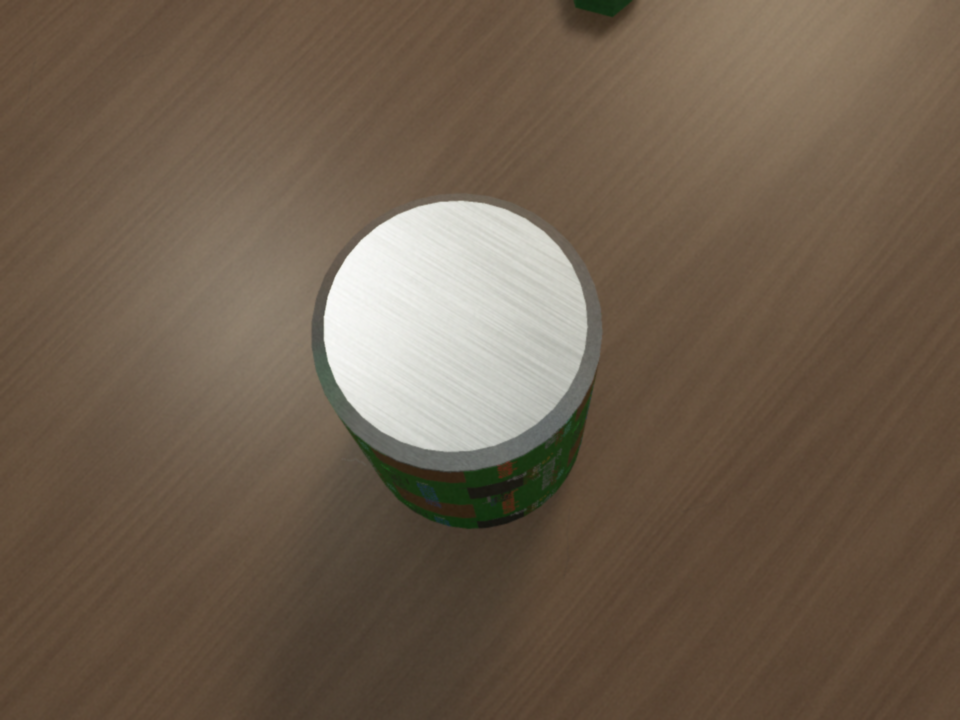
How much distance separates the camera from the can near (x=461, y=355) (centimetres)?

approximately 28.1 cm

How much distance separates the camera from the point at (x=313, y=323) (centimetres)?

approximately 28.9 cm

How much distance separates the camera from the point at (x=372, y=233) (centimetres)?

approximately 29.2 cm

How much distance separates the camera from the point at (x=317, y=716) (centimetres)?

approximately 36.4 cm

How much distance separates the camera from the point at (x=953, y=132) (centimetres)?

approximately 41.3 cm

How much distance separates the camera from the point at (x=313, y=281) (centimetres)?

approximately 40.6 cm

